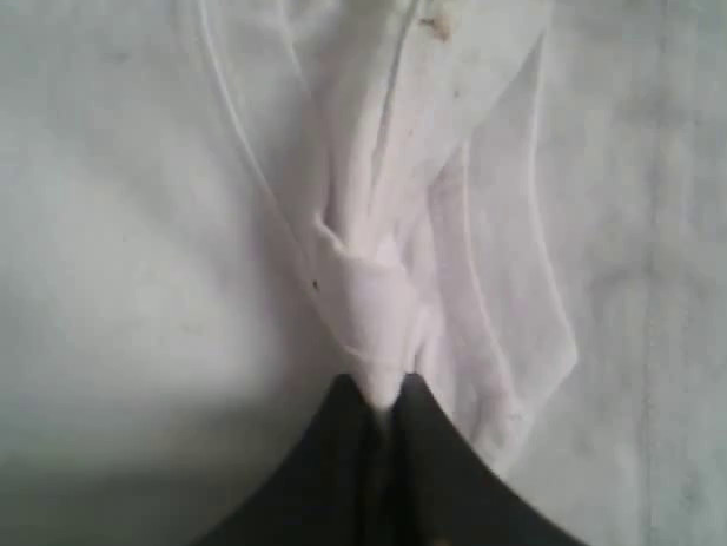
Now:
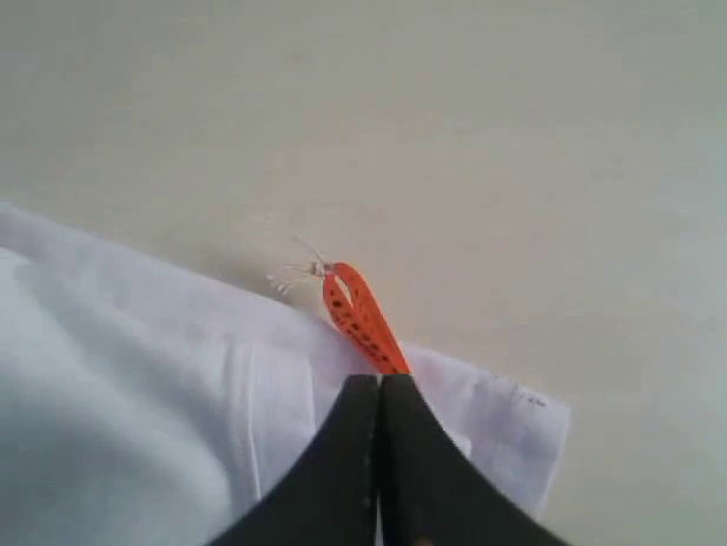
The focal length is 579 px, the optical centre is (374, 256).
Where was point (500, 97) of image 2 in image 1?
out of view
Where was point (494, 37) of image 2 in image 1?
out of view
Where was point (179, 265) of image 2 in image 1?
out of view
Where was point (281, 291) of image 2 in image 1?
out of view
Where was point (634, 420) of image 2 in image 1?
out of view
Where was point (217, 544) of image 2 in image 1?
on the gripper
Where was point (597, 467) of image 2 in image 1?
out of view
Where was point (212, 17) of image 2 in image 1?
out of view
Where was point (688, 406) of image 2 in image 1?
out of view
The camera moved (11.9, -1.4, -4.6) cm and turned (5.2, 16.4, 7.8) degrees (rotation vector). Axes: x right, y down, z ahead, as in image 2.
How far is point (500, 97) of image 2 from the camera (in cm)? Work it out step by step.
Match in image 1: out of view, so can't triangulate
Depth ≈ 22.9 cm
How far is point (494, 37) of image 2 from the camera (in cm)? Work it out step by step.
Match in image 1: out of view, so can't triangulate
Depth ≈ 23.4 cm
